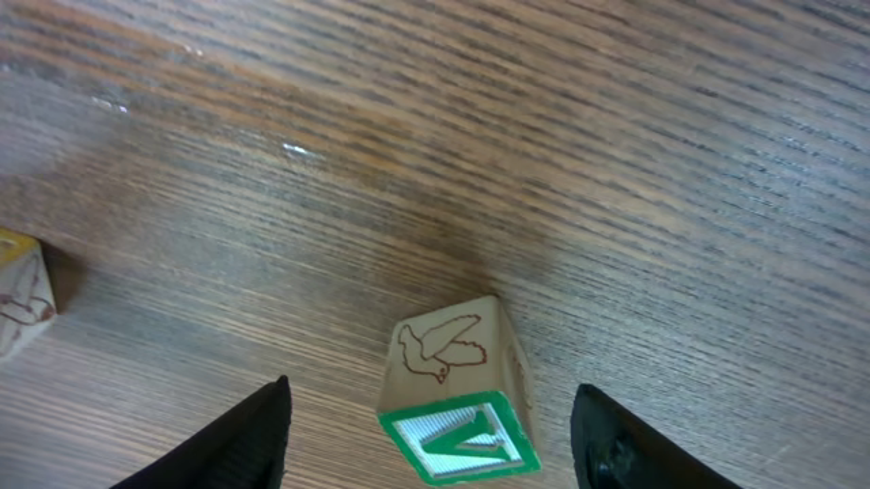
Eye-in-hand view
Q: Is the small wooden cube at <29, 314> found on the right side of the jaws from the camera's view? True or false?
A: false
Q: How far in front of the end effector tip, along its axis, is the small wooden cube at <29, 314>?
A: around 30 mm
